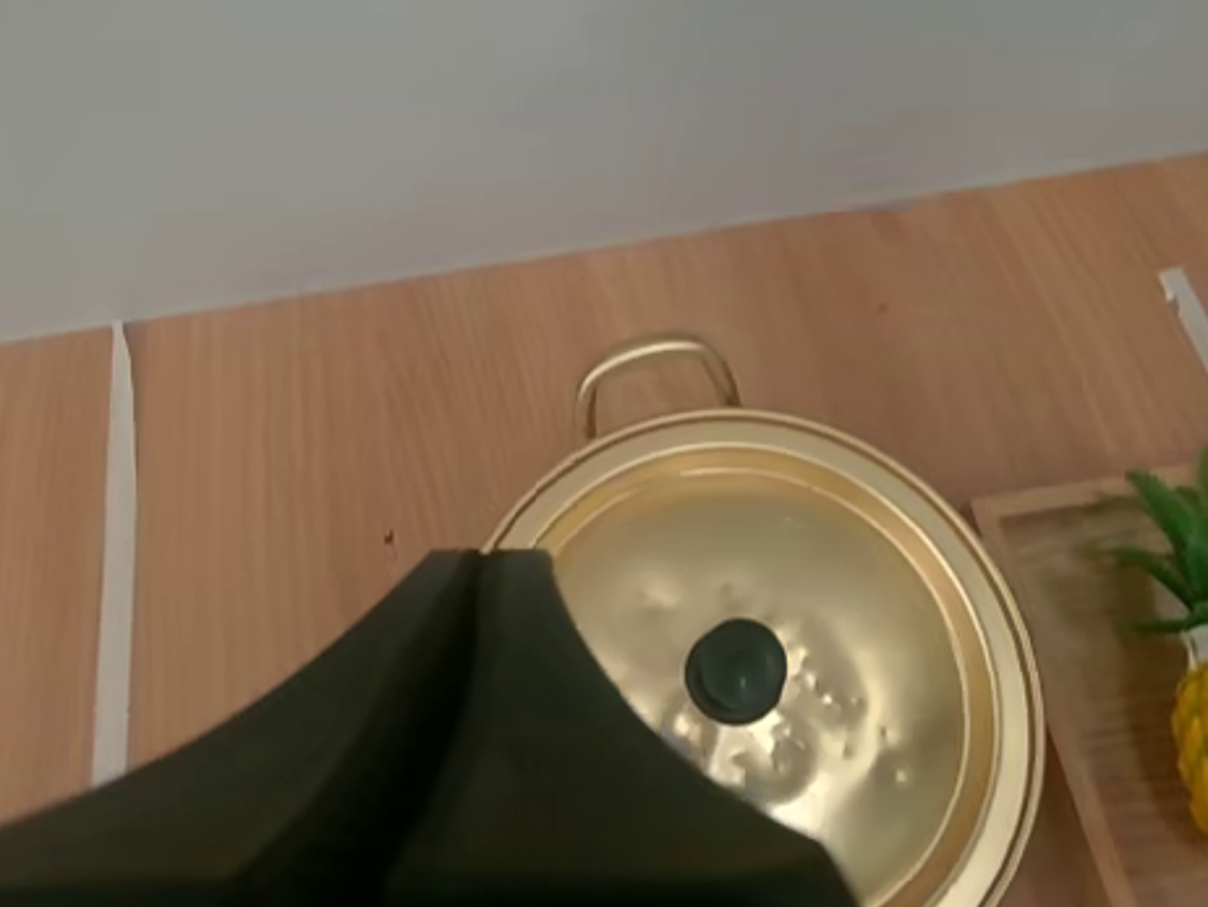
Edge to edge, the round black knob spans 3 centimetres.
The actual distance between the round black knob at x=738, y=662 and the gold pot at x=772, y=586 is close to 3 centimetres.
